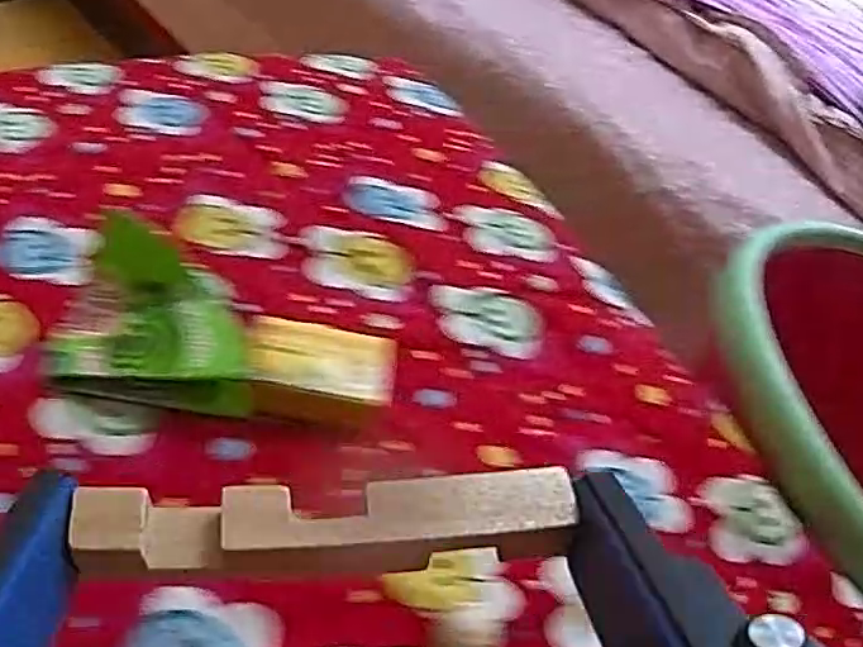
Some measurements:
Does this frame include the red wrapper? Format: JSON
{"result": false}
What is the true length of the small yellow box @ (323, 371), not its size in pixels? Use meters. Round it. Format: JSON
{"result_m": 0.05}
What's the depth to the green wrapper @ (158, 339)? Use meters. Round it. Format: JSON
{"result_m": 0.25}
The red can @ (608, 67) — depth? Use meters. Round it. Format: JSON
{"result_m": null}
